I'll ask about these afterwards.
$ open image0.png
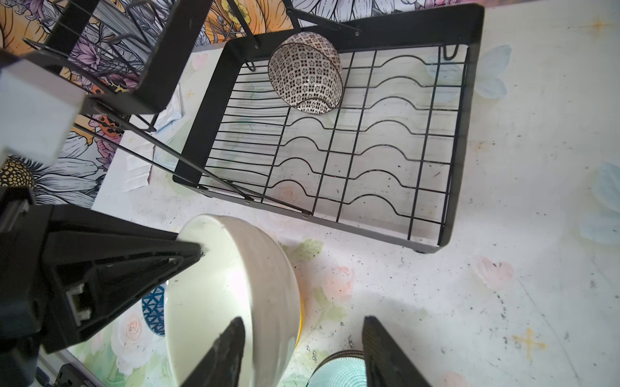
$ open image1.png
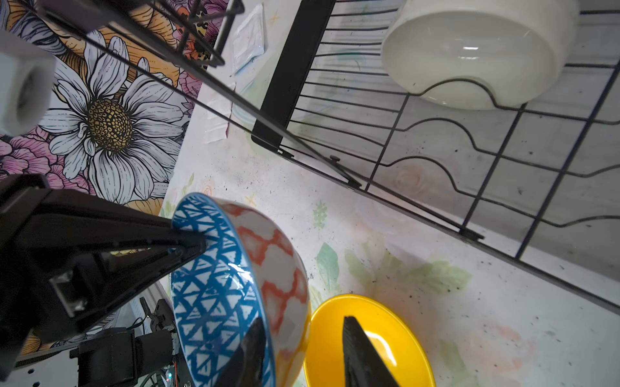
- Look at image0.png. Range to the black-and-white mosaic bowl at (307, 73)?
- about 30.7 centimeters
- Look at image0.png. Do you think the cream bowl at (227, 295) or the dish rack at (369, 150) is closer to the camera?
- the cream bowl
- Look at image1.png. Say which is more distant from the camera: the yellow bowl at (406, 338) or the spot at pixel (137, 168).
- the spot at pixel (137, 168)
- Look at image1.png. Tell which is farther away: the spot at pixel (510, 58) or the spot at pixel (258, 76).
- the spot at pixel (258, 76)
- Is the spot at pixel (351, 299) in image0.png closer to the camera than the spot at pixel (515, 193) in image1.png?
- nope
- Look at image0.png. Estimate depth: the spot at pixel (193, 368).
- about 16.2 centimeters
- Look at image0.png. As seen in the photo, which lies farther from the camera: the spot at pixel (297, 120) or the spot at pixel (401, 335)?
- the spot at pixel (297, 120)
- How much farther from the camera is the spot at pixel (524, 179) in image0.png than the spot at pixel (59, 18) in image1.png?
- 15.5 centimeters
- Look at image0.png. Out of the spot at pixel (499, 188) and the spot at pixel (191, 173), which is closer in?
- the spot at pixel (499, 188)
